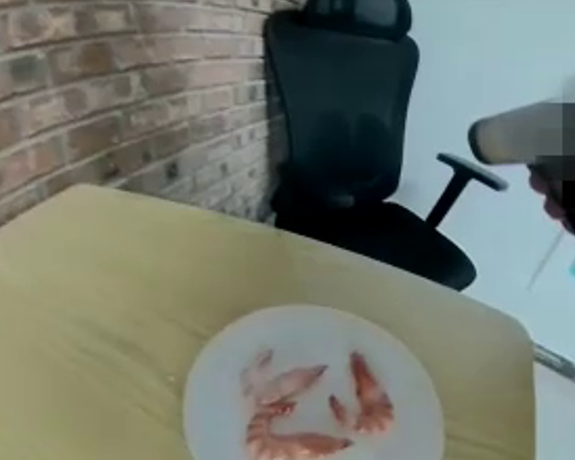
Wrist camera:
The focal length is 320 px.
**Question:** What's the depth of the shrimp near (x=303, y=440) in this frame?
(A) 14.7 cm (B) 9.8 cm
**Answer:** (A) 14.7 cm

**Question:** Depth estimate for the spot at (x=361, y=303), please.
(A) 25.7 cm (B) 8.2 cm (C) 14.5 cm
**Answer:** (A) 25.7 cm

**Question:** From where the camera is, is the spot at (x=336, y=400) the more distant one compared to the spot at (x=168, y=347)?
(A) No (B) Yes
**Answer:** (A) No

